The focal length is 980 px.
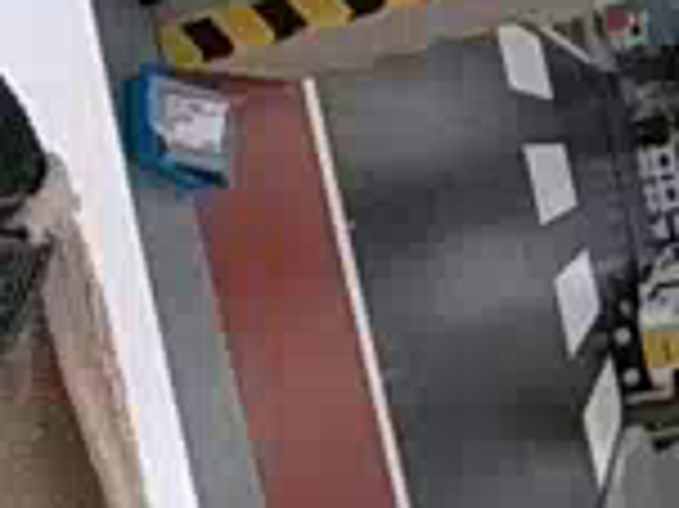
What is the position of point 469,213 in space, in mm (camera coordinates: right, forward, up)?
(649, 4800, 202)

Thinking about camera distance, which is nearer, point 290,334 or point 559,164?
point 290,334

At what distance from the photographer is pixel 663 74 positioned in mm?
12316

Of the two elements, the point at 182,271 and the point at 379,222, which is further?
the point at 379,222

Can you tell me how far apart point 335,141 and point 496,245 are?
211.0 cm

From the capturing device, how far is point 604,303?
8.557m

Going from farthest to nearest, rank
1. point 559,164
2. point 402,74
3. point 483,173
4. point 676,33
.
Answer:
point 676,33
point 559,164
point 483,173
point 402,74

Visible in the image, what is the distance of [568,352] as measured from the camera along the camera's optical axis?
648.8cm

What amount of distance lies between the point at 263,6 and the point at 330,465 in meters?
1.299

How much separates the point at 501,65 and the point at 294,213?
3.916m

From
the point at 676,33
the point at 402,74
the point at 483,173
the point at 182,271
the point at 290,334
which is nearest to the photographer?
the point at 182,271

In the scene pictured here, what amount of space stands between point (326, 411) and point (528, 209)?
3782mm

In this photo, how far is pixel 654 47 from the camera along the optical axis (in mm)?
12394

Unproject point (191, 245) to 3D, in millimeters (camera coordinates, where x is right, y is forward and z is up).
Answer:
(-339, 2264, 22)

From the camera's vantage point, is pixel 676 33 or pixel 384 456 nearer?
pixel 384 456

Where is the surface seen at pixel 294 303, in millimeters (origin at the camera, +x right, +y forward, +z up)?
(-122, 2737, -136)

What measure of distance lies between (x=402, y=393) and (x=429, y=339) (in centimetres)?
46.0

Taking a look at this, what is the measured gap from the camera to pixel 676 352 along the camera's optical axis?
835.0cm

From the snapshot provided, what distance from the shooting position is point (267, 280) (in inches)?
103.34

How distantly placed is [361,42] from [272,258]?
63.0cm

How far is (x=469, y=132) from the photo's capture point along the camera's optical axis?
5130 millimetres

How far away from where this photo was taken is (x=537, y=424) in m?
5.238

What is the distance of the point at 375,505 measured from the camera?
9.839 ft
